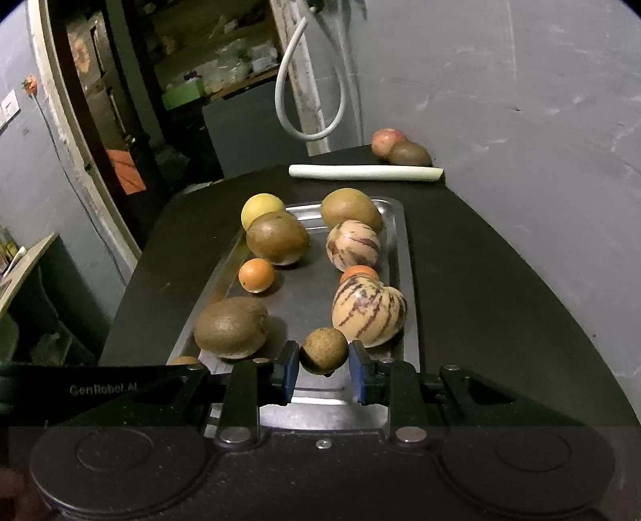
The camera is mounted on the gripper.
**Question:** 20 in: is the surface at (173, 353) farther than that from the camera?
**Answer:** no

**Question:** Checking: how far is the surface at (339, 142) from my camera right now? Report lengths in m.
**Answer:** 0.814 m

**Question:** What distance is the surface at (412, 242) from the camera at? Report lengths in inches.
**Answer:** 12.6 in

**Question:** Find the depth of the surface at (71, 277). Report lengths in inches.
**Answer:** 34.9 in

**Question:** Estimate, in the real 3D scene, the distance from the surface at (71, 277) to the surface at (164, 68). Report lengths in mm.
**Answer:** 1505 mm

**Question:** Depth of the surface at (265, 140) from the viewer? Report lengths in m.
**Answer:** 1.120 m

